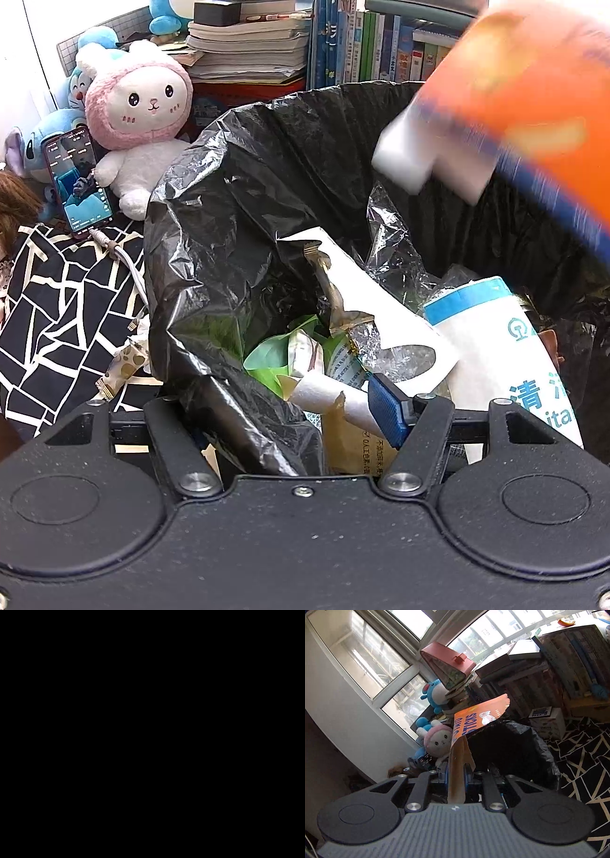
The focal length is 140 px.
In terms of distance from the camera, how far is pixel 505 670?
0.42 meters

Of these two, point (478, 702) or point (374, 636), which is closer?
point (478, 702)

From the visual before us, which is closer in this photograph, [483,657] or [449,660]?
[449,660]

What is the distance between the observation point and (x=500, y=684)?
1.541 ft

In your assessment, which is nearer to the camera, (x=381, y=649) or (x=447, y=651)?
(x=447, y=651)

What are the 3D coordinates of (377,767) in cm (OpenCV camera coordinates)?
(-44.2, 19.2, 69.0)

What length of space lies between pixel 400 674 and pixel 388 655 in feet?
0.67

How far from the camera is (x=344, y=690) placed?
0.59m

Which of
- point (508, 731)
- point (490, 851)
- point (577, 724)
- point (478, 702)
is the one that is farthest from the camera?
point (478, 702)

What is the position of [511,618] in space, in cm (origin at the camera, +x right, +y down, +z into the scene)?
(24.2, -50.2, 44.1)

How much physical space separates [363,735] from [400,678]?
1.370 ft

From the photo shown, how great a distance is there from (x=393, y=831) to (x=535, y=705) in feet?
1.78

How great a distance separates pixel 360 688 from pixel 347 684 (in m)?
0.09

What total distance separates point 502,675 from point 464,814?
0.48m

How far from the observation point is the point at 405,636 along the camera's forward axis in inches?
29.42

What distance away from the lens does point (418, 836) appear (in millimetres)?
39

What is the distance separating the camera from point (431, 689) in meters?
0.81

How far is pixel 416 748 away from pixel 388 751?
174 millimetres

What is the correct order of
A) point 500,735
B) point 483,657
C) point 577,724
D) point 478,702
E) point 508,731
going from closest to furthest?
1. point 508,731
2. point 500,735
3. point 577,724
4. point 478,702
5. point 483,657

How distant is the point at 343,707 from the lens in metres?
0.59

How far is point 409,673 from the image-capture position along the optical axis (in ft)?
2.72

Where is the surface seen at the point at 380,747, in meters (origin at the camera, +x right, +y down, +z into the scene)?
(-0.421, 0.082, 0.706)

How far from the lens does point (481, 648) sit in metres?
0.66
